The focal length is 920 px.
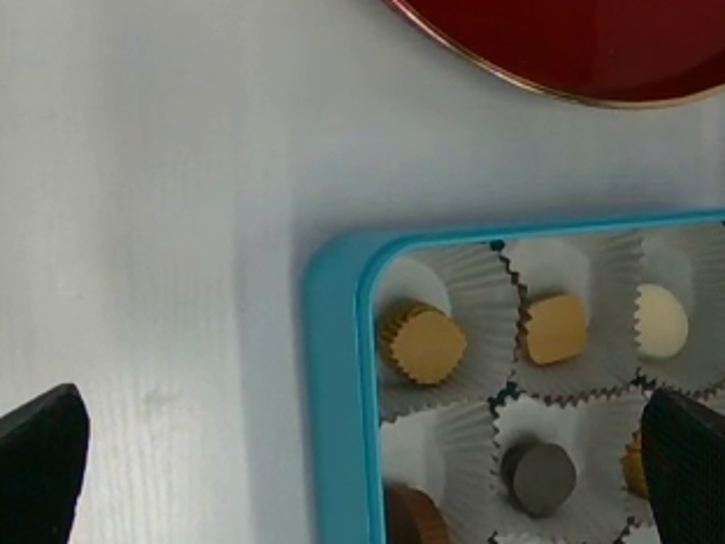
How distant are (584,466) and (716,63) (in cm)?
17.7

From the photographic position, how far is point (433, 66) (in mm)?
346

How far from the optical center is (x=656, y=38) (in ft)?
1.237

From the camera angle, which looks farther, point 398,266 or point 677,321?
point 677,321

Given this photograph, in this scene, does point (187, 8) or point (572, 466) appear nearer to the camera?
point (187, 8)

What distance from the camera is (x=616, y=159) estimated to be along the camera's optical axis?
0.378 m

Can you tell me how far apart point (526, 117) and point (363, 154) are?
0.233ft

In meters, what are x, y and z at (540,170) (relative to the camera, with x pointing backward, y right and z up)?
(-0.365, 0.071, 0.040)

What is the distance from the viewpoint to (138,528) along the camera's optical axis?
31.5 cm

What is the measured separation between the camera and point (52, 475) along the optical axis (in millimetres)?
133

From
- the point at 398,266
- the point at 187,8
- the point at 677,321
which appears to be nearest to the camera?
the point at 187,8

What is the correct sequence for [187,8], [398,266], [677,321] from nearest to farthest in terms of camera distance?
[187,8] < [398,266] < [677,321]

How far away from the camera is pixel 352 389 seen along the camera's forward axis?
0.965 ft

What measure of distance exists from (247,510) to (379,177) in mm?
131

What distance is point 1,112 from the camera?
0.292 meters

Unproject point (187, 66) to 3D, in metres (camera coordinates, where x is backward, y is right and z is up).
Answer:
(-0.313, -0.059, 0.070)

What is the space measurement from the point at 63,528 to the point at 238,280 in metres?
0.189

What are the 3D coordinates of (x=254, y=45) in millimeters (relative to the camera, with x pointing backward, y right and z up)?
(-321, -37, 79)

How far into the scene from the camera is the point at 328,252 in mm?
323

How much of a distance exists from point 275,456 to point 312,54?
0.477ft

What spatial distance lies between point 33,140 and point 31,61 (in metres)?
0.025

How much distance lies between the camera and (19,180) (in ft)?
0.969

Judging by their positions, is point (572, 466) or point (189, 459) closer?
point (189, 459)
